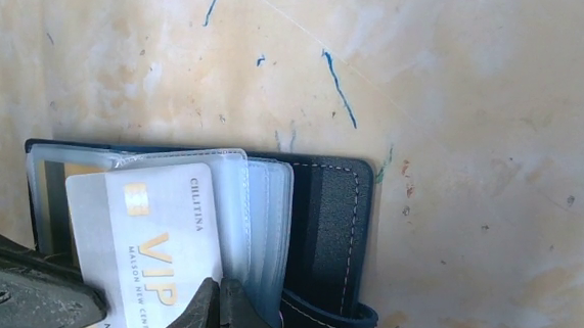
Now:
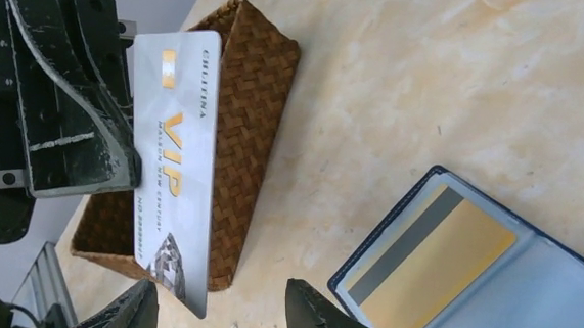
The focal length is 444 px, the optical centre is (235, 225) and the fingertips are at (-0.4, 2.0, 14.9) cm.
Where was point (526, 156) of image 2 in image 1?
[130, 32]
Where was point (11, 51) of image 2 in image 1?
out of view
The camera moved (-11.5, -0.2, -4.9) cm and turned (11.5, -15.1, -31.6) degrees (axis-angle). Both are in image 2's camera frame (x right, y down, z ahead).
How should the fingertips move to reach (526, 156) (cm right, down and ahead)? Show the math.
Same point in image 1: (130, 32)
Lens distortion: small
Without the rotation = (130, 32) rotated by (-11.5, 15.1, 31.6) degrees = (332, 133)
Parallax in x = 332 - 526 = -194 px
Pixels from centre = 332 - 235 = 97 px
Depth = (focal length * move right - pixels from centre * move ahead) / parallax = (444 * (-11.5) - 97 * (-4.9)) / (-194) = (-5106 - (-475.3)) / (-194) = -4630.7 / (-194) = 23.9 cm
Right of the camera: about 15.9 cm
Down from the camera: about -3.8 cm
Offset = (right, down, depth) - fingertips = (15.9, -3.8, 23.9) - (-0.4, 2.0, 14.9) = (16.3, -5.8, 9.0) cm
If I closed now, would that point be between the fingertips? no
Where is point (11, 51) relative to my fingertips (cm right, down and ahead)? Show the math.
Same point in image 1: out of view, so can't triangulate
Depth: about 20.8 cm
Right of the camera: about -10.6 cm
Down from the camera: about -8.3 cm
Offset = (right, down, depth) - fingertips = (-10.6, -8.3, 20.8) - (-0.4, 2.0, 14.9) = (-10.2, -10.3, 5.9) cm
If I closed now, would that point be between the fingertips? no
